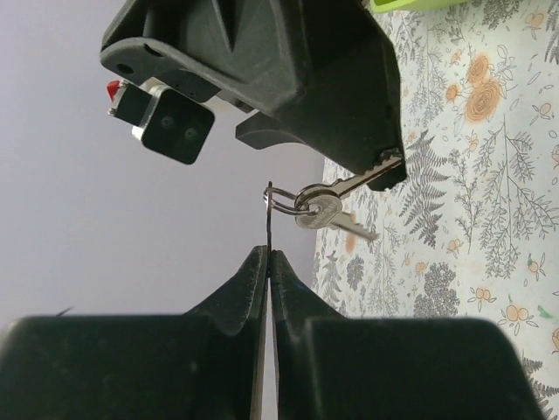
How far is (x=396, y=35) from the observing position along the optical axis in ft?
1.846

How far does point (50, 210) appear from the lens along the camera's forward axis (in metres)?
0.684

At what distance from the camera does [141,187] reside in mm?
738

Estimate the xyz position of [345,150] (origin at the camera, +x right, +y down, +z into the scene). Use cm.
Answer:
(2.8, -2.4, 13.2)

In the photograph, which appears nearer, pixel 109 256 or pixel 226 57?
pixel 226 57

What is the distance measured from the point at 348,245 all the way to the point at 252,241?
24.4 cm

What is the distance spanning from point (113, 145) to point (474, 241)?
68.5cm

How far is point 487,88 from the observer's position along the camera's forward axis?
13.73 inches

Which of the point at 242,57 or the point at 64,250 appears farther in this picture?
the point at 64,250

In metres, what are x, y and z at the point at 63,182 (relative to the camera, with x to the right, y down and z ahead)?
(-0.428, -0.063, 0.693)

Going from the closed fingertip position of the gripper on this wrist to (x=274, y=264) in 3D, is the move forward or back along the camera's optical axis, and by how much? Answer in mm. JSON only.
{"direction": "back", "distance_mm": 30}

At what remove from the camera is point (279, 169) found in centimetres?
81.6

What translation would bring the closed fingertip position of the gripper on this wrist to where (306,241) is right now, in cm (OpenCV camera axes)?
(8.0, 4.7, 65.4)

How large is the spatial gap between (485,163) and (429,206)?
8.7 centimetres

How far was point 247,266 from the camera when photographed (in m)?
0.117

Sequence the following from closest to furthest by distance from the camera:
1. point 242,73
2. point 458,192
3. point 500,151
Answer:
1. point 242,73
2. point 500,151
3. point 458,192

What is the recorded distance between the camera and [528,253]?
0.908ft

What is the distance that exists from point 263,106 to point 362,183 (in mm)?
59

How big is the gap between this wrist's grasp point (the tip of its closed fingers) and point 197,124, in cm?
12.2

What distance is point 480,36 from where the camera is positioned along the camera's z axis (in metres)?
0.371

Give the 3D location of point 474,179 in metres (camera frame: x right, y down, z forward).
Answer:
(0.207, -0.034, 0.347)

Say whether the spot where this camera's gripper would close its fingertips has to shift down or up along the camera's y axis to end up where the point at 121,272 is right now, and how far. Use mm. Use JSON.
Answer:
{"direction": "down", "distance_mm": 105}

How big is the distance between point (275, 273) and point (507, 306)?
0.272m

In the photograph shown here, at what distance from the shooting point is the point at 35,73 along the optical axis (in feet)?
2.258

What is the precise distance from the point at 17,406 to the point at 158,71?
0.156 m

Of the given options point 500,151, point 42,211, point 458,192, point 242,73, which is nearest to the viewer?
point 242,73
